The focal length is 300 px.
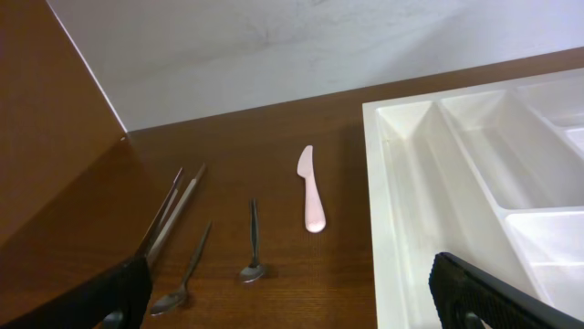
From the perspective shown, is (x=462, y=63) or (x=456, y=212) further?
(x=462, y=63)

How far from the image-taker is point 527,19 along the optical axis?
1.515 feet

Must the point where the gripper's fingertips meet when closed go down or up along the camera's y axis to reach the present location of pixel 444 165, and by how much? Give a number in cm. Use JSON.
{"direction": "up", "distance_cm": 3.3}

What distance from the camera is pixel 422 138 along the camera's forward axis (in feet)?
1.259

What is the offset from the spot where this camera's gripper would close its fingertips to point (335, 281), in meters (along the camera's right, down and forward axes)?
(0.038, 0.068, 0.165)

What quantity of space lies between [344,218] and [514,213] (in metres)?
0.149

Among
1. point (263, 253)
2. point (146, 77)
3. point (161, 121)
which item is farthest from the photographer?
point (161, 121)

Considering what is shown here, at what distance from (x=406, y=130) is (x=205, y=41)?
1.326 feet

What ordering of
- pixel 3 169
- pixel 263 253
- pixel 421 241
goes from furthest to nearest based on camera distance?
pixel 3 169 → pixel 263 253 → pixel 421 241

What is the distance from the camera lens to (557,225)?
0.211 metres

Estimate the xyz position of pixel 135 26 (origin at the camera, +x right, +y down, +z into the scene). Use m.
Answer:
(-0.304, -0.268, 0.565)

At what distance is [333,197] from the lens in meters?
0.345

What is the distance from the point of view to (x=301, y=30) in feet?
1.716

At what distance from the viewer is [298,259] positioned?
0.946ft

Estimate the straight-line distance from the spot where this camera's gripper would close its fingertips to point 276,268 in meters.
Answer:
0.203

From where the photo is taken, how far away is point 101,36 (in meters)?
0.589

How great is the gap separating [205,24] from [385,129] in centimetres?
38.4

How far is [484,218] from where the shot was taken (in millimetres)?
229

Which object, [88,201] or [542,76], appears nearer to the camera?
[542,76]

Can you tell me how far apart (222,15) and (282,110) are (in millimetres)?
200

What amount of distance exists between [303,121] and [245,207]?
0.212m

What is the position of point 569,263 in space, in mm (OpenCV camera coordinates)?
(210, 75, 223)

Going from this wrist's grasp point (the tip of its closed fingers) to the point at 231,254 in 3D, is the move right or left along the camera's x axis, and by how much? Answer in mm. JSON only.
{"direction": "left", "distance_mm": 65}

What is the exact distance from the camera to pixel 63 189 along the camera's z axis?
0.543m

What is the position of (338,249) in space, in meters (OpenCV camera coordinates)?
(0.043, 0.081, 0.285)

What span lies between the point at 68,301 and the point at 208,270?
256mm

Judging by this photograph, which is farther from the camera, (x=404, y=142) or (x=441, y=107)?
(x=404, y=142)
